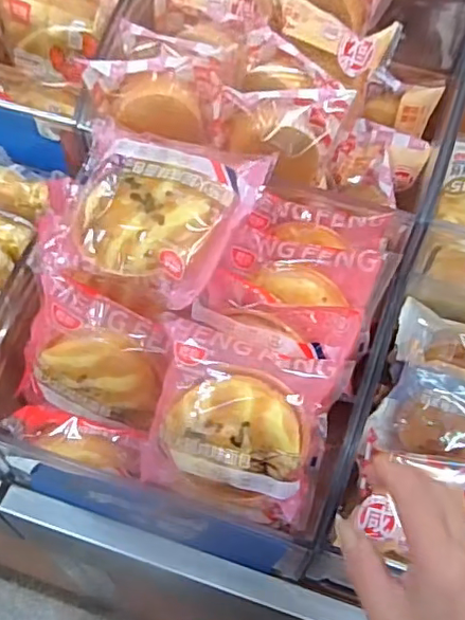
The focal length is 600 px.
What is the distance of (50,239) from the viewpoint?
18.17 inches

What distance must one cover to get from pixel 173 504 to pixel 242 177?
262mm

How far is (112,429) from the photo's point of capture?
49.1cm

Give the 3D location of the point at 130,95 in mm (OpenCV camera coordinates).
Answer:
(-82, -168, 527)

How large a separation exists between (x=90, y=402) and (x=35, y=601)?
3.129 ft

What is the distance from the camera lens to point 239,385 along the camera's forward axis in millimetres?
422

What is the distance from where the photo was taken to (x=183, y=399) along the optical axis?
429 millimetres

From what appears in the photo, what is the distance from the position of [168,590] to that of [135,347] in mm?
950

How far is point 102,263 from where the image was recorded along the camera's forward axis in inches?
17.14

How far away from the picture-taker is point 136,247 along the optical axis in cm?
42.9

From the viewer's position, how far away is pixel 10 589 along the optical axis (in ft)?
3.961

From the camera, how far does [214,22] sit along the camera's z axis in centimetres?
59.7

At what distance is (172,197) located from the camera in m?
0.440

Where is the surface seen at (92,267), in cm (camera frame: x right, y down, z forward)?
(-9.8, -2.7, 43.5)

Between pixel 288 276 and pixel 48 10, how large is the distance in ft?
1.161

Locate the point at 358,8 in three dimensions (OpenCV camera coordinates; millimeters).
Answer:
(117, -271, 611)

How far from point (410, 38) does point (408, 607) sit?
598 mm

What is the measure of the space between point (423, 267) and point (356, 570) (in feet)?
1.036
